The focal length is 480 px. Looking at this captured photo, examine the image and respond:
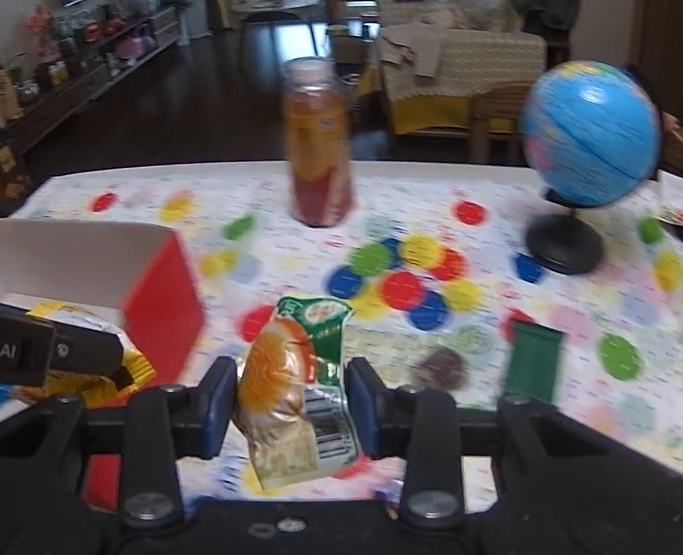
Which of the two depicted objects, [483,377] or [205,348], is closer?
[483,377]

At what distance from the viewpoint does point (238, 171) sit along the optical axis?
66.1 cm

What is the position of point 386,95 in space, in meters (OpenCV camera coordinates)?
(0.205, -0.774, 1.962)

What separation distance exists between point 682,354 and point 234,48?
4.22 metres

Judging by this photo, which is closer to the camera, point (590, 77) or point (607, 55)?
point (590, 77)

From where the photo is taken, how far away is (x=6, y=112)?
6.829 ft

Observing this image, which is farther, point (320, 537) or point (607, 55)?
point (607, 55)

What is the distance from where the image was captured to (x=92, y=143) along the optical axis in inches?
101.60

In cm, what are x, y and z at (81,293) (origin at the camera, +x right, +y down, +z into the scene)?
(-27.5, 2.0, 46.0)

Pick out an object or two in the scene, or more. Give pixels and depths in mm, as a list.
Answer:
- orange-and-green snack packet (296, 384): 132 mm
- box (149, 293): 343 mm

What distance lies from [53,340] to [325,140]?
1.306 feet

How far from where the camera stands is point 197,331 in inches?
16.74

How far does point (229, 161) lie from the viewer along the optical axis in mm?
2274

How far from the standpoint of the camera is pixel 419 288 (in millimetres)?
469

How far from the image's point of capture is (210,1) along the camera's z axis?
4.20 m

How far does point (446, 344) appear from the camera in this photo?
1.362ft

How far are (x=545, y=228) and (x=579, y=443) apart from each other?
18.73 inches

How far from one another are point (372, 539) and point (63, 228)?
1.484ft
